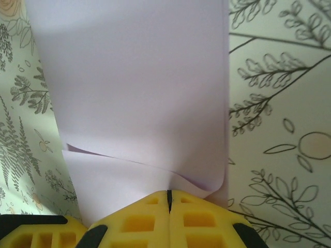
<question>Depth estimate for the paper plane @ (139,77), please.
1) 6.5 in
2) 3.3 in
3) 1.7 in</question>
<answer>2</answer>
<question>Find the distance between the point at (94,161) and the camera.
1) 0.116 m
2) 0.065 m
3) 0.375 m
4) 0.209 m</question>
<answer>1</answer>
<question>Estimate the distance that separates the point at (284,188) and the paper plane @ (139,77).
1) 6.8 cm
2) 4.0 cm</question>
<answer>1</answer>
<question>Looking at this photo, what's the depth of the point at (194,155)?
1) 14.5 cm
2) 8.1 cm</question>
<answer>2</answer>
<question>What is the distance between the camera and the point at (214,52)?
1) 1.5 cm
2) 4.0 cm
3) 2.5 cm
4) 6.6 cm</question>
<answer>4</answer>
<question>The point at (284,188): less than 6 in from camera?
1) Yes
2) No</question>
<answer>1</answer>
